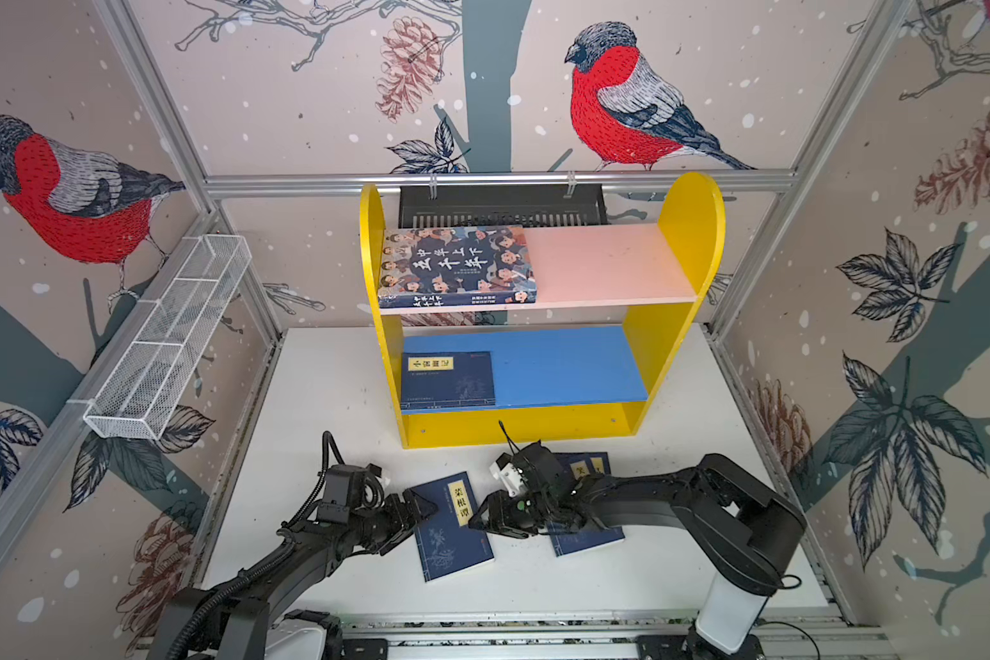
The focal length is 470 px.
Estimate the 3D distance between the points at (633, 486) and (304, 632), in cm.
47.2
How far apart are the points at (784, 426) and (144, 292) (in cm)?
127.8
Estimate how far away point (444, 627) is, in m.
0.808
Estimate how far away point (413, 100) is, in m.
0.859
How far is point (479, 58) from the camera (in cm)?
81.2
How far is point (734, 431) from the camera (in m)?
1.039
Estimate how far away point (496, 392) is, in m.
0.917
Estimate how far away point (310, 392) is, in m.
1.124
